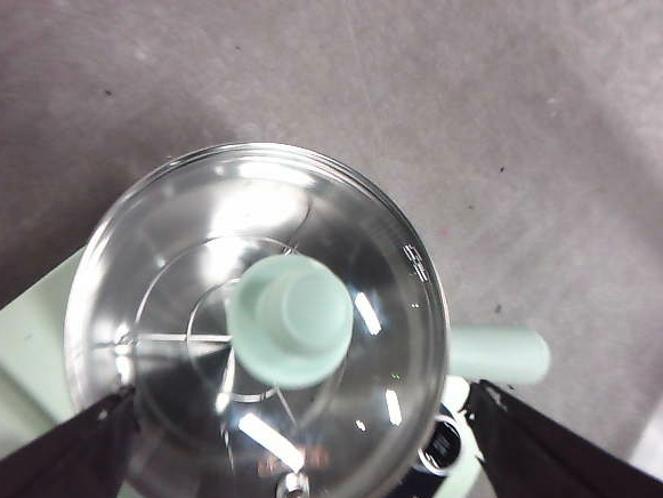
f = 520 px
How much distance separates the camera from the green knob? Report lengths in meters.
around 0.17 m
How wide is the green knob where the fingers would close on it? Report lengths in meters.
around 0.04 m
